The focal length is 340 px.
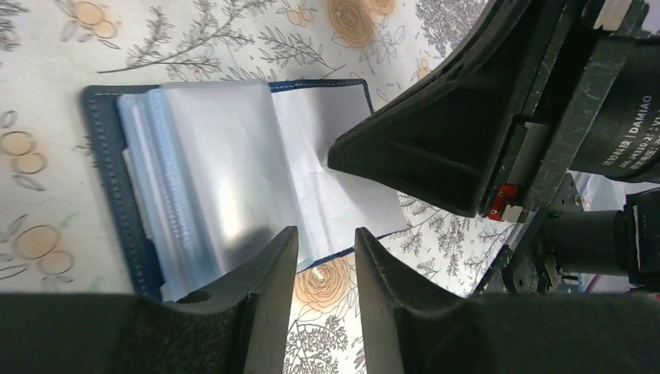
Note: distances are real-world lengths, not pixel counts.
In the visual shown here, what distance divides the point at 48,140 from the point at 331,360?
0.557 ft

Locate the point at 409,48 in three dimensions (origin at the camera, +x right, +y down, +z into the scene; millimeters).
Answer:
(62, -112, 263)

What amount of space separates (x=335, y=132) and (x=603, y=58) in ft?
0.42

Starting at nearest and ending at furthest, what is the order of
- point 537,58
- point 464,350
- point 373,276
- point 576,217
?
point 464,350 → point 373,276 → point 537,58 → point 576,217

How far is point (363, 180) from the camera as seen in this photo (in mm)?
207

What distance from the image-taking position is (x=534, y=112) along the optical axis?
0.432 feet

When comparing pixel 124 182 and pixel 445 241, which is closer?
pixel 124 182

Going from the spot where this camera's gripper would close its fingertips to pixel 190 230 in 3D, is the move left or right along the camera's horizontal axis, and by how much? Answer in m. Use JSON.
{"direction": "left", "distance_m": 0.055}

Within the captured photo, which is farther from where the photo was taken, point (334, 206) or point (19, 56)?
point (334, 206)

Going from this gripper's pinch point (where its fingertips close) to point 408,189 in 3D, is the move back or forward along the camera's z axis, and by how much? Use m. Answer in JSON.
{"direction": "forward", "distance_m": 0.023}

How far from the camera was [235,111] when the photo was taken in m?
0.15

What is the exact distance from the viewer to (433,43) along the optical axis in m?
0.28

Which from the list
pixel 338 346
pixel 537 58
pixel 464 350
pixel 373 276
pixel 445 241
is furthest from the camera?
pixel 445 241

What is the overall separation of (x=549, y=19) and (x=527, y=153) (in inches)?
1.97

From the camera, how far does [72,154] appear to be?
0.427ft

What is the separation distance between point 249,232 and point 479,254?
220 mm

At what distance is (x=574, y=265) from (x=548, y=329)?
0.37 m

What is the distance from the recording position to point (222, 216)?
140mm

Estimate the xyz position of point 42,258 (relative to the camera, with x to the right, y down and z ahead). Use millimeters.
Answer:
(-106, 25, 121)

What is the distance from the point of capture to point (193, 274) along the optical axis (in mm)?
136

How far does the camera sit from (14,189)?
119 millimetres

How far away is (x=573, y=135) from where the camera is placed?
0.12 meters

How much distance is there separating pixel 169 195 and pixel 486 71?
13.6 cm

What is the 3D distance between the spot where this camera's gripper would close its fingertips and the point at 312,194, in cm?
4.1

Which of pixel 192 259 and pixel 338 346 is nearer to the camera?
pixel 192 259

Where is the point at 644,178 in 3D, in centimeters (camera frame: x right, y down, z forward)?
(13.1, -0.5, 13.9)

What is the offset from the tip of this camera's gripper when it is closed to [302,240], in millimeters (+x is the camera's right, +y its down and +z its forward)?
(-13, 7, 25)
